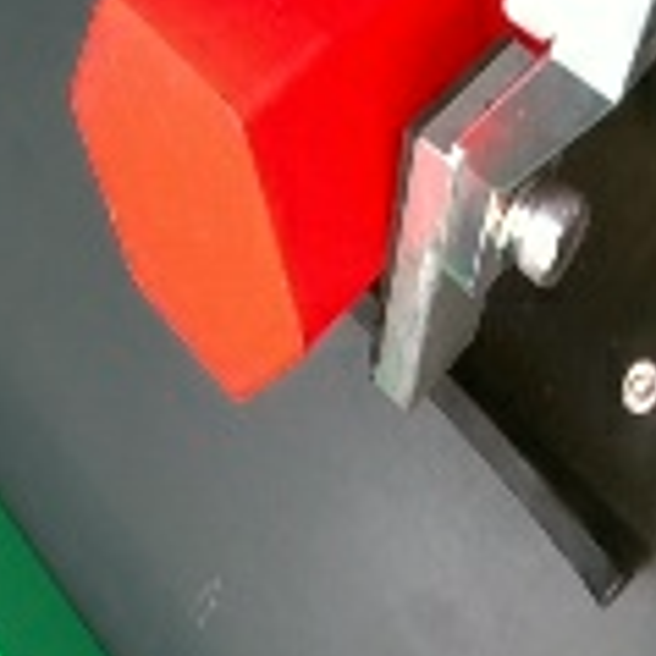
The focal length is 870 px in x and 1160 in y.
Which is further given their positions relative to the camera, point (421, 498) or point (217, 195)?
point (421, 498)

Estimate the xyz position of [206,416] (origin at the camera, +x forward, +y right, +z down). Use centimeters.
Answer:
(30.8, -4.4, 2.4)

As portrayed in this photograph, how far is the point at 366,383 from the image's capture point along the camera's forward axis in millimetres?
284

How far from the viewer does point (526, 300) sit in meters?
0.258

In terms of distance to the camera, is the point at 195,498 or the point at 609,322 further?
the point at 195,498

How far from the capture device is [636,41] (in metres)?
0.096

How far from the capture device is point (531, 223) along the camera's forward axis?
109 millimetres

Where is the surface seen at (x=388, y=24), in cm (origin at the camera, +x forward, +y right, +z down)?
(12.3, 0.8, -3.1)

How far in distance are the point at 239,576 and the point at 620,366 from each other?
13.4 centimetres

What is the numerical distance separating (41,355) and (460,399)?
198 mm

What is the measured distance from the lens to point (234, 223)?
0.121m

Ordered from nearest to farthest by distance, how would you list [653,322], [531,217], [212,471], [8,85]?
[531,217], [653,322], [212,471], [8,85]

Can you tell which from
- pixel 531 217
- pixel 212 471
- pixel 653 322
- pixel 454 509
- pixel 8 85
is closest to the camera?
pixel 531 217

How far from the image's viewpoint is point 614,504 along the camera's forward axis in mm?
243

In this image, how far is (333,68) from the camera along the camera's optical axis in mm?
117

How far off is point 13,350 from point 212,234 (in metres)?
0.250

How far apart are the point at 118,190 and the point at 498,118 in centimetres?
6.4

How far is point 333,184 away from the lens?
12.3 cm

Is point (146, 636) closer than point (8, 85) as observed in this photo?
Yes

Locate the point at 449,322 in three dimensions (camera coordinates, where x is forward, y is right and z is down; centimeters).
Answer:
(13.2, 1.8, 0.0)

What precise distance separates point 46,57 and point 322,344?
0.158m

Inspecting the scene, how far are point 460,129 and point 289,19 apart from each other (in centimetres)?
2.6

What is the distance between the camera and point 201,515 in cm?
30.5
